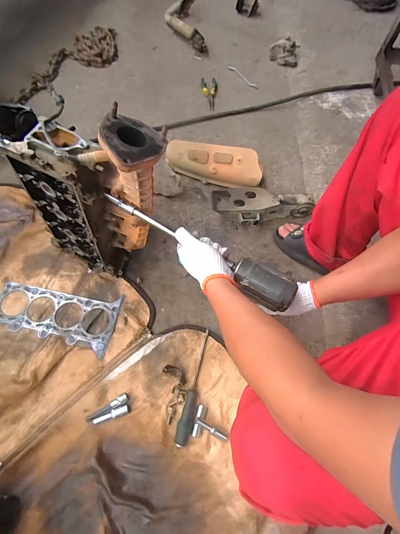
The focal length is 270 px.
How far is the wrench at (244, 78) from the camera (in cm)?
118.0
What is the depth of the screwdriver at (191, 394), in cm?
63.7
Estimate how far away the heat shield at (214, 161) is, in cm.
88.6
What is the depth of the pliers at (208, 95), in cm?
111.6
